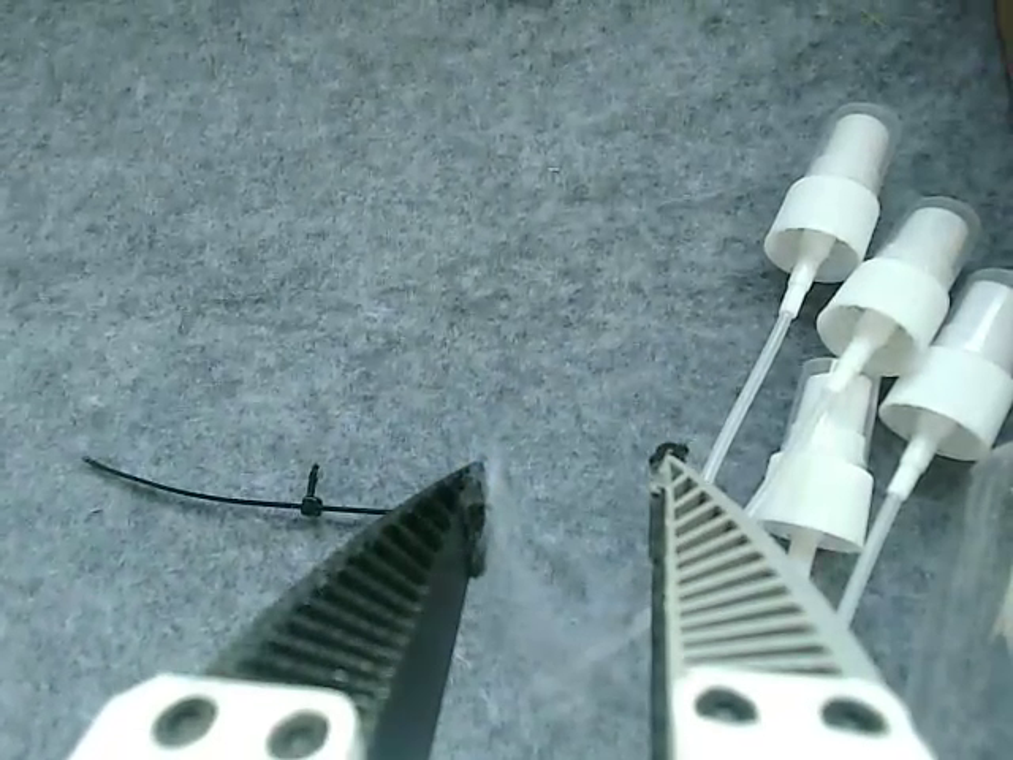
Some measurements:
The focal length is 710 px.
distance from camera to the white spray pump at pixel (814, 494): 0.155 metres
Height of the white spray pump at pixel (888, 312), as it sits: 0.022 metres
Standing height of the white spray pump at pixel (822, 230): 0.021 metres
